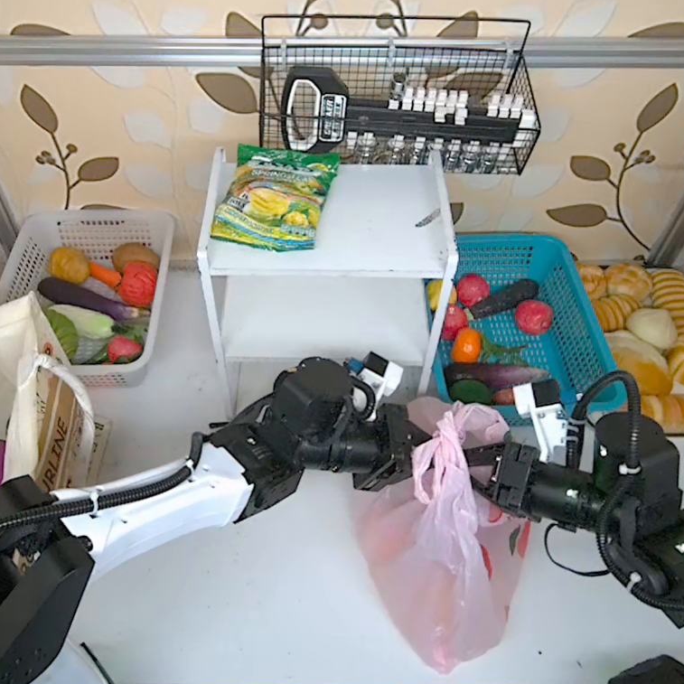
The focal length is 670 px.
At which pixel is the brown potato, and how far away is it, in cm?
(75, 267), 114.0 cm
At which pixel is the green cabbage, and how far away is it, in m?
(69, 339), 1.037 m
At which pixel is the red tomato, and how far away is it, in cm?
(137, 278), 109.3 cm
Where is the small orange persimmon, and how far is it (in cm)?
(467, 341), 104.3 cm
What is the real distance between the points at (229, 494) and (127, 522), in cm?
11.3
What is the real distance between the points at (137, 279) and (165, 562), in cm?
48.1
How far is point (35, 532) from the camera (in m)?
0.48
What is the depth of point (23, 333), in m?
0.78
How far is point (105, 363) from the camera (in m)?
1.07
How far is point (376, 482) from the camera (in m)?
0.72
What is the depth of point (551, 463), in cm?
68.9
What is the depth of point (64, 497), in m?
0.48
